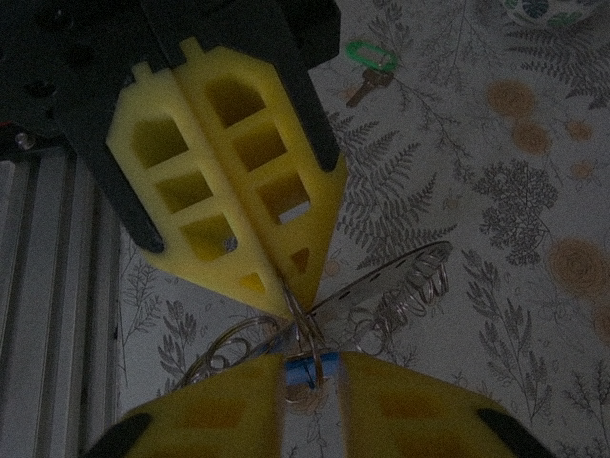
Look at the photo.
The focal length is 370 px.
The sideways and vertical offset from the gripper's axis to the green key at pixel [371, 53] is 0.06 m right and 0.07 m up.
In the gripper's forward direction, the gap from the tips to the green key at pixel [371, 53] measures 0.30 m.
